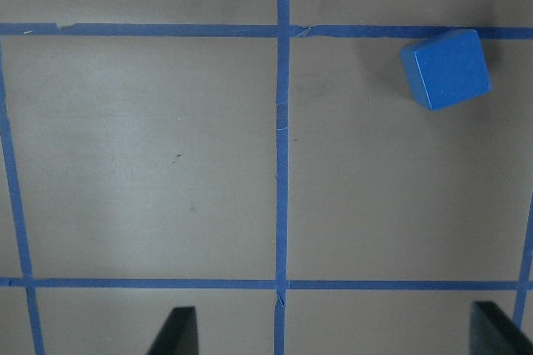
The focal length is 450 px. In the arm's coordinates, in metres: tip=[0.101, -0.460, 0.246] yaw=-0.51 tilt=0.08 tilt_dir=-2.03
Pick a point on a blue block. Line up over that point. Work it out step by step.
Blue block: at (444, 66)
Going straight down, the gripper lands at: (309, 164)
Gap right in the picture ≈ 0.101 m
Gap up in the picture ≈ 0.085 m
Picture right, in the arm's axes = (cos(yaw), sin(yaw)) = (cos(-0.51), sin(-0.51)) = (0.873, -0.488)
Picture up, in the arm's axes = (-sin(yaw), cos(yaw)) = (0.488, 0.873)
Move = gap right × picture right + gap up × picture up = 0.101 × (0.873, -0.488) + 0.085 × (0.488, 0.873) = (0.130, 0.025) m
New position = tip + move = (0.101, -0.460) + (0.130, 0.025) = (0.231, -0.435) m
Length of the move = √(0.130² + 0.025²) = 0.132 m
Already lined up (within 0.02 m)? 0.132 ≥ 0.02, so no
